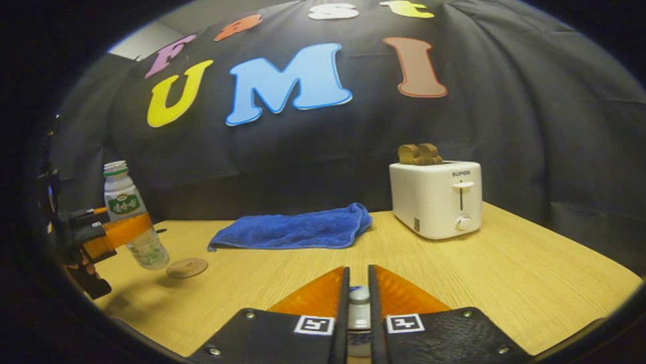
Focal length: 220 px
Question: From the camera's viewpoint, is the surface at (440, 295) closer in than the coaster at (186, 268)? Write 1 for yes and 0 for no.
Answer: 1

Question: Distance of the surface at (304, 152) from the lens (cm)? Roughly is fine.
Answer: 56cm

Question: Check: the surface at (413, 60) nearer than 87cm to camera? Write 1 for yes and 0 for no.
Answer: 1

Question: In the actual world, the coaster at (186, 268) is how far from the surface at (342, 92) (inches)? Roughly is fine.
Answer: 23in

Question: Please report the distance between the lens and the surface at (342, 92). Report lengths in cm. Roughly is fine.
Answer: 51cm

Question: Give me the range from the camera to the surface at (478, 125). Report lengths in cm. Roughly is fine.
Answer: 48cm

